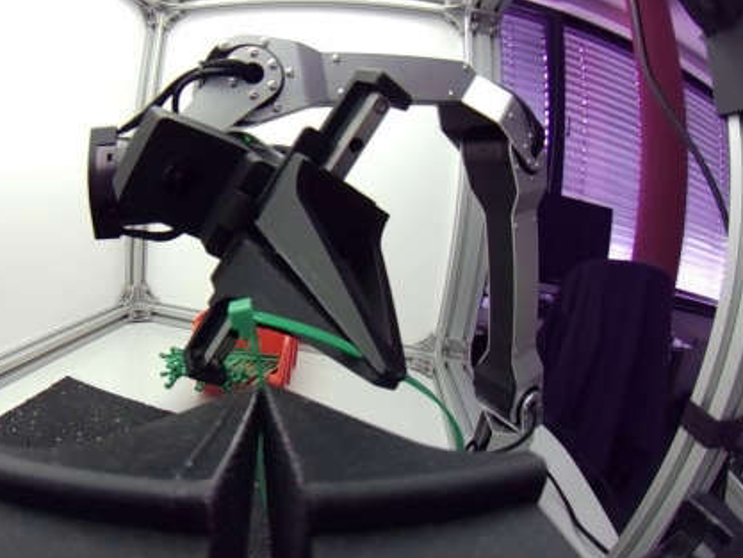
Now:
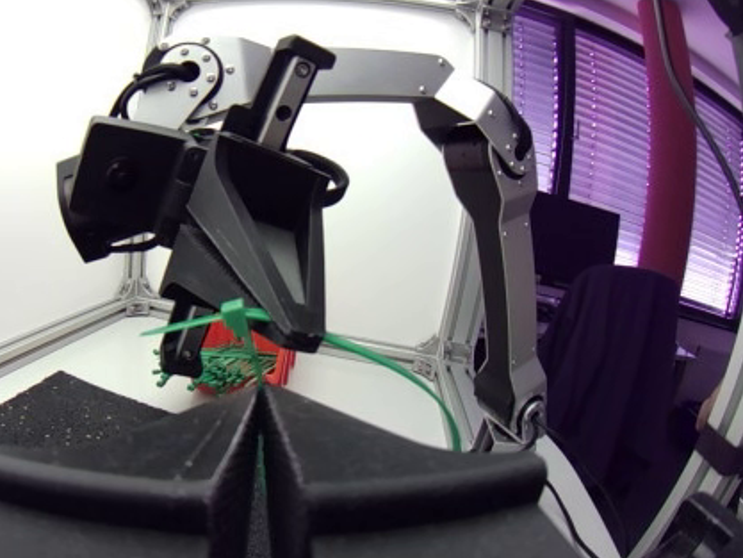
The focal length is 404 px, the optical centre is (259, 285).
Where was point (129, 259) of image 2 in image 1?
[130, 266]
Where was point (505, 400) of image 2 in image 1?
[506, 388]
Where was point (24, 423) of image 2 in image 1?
[34, 428]
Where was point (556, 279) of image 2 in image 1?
[551, 275]
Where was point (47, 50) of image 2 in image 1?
[47, 62]
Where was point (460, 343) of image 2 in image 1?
[457, 339]
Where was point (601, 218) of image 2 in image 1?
[595, 213]
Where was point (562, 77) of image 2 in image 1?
[552, 74]
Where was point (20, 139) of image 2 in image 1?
[23, 150]
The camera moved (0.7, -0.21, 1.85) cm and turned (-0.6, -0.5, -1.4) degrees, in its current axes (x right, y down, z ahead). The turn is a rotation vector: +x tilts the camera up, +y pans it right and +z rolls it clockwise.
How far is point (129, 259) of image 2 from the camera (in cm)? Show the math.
In image 1: (130, 266)
Lens distortion: small
Without the rotation = (130, 266) rotated by (0.6, 0.5, 1.4) degrees = (134, 259)
Disparity in x = 134 − 129 = 5 px, too small to triangulate
Estimated depth ≈ 91.6 cm
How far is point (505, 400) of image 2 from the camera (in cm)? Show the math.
In image 1: (506, 388)
Lens distortion: too large to triangulate
Estimated depth ≈ 36.3 cm
